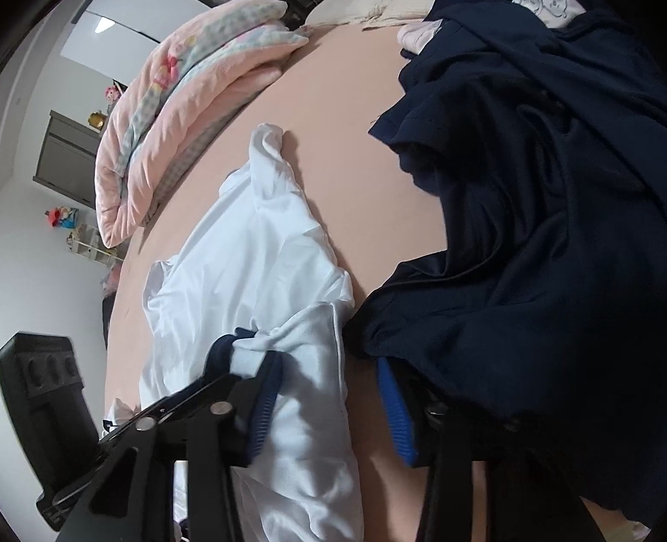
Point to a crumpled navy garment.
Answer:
[547,205]

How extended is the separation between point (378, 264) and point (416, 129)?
0.077 meters

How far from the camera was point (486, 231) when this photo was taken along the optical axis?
0.103 m

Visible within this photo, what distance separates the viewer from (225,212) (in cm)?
29.2

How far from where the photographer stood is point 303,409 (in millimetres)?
105

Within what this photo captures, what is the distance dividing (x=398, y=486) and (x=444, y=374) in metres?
0.060

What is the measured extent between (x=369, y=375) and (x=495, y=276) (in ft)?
0.250

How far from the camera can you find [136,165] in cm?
57.8

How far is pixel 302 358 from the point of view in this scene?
4.52 inches

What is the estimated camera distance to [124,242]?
2106 millimetres

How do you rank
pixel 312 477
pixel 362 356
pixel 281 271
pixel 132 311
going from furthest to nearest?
pixel 132 311 > pixel 281 271 > pixel 362 356 > pixel 312 477

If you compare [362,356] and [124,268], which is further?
[124,268]

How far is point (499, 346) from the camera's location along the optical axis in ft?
0.268

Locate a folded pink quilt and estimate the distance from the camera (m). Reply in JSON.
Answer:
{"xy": [182, 97], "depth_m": 0.460}

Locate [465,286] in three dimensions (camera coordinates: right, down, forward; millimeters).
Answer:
(58, 6, 106)

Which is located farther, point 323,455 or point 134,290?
point 134,290

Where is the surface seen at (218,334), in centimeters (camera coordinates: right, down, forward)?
(-10.1, 5.5, 21.2)

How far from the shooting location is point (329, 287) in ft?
0.500

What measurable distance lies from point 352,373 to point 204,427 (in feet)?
0.277
